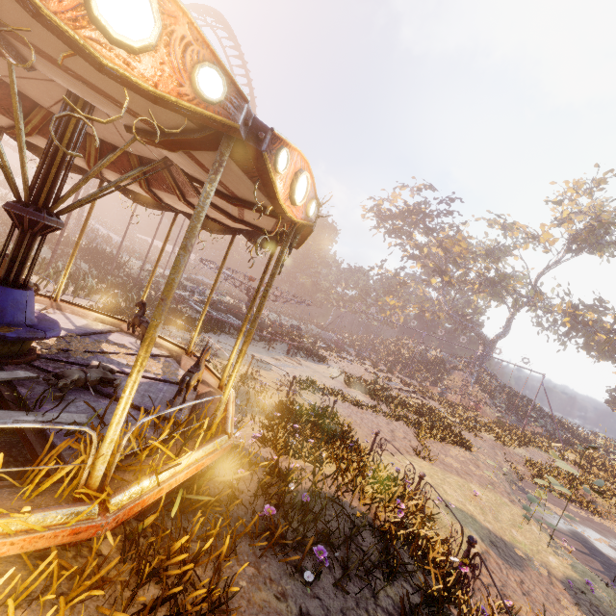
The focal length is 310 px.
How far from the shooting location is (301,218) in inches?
157

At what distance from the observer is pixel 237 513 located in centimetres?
471

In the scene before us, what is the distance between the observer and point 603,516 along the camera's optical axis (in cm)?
1451

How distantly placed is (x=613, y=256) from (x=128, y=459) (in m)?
59.8

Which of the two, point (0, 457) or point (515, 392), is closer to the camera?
point (0, 457)

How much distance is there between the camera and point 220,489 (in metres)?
5.12

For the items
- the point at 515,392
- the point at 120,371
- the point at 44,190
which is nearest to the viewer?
the point at 44,190

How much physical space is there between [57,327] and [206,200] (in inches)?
163

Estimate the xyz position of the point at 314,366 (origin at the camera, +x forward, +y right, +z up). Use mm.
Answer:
(21391, 434, -4044)

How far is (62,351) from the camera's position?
18.2ft

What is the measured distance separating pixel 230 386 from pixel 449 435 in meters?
14.6

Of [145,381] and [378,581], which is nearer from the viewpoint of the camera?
[378,581]

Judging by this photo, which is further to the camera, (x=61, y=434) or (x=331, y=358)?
(x=331, y=358)

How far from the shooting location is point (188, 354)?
7801 millimetres

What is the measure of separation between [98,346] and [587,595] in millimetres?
12679

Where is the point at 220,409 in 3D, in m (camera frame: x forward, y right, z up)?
(4.45, -1.26, -1.47)

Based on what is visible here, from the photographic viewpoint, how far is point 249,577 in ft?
12.3

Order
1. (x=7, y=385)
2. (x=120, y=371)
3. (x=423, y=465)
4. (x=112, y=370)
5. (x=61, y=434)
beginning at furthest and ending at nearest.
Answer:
(x=423, y=465) > (x=120, y=371) > (x=112, y=370) > (x=7, y=385) > (x=61, y=434)

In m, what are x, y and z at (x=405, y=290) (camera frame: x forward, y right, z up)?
(75.00, 23.79, 4.34)

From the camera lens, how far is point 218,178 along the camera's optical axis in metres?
2.72

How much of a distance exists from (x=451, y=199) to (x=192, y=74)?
141 feet

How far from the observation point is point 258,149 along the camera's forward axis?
8.89ft

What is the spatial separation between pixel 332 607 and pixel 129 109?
5878mm
